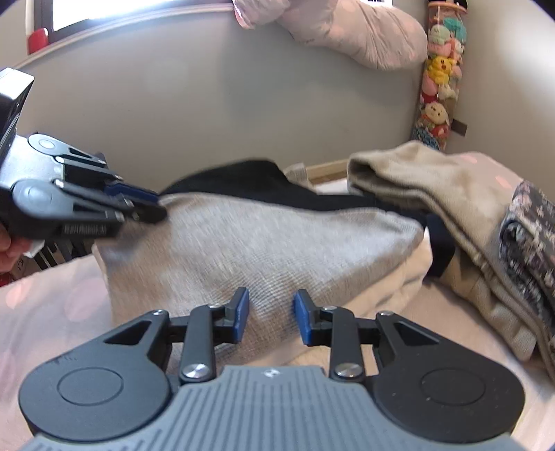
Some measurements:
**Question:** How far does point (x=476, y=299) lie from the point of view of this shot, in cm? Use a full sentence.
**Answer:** The scene depth at point (x=476, y=299) is 22.6cm.

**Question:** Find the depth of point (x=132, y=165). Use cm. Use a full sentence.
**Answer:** The photo places point (x=132, y=165) at a depth of 96.2cm.

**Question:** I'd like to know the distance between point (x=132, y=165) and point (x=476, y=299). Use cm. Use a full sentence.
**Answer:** Measured point to point, point (x=132, y=165) and point (x=476, y=299) are 116.9cm apart.

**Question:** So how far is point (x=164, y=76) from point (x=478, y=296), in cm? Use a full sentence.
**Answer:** Point (x=164, y=76) and point (x=478, y=296) are 109.9cm apart.

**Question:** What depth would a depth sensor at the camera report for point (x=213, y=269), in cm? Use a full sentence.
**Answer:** From where the picture was taken, point (x=213, y=269) is about 17.6cm away.

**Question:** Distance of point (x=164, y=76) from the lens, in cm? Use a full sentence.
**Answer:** The distance from the camera to point (x=164, y=76) is 79.9cm.

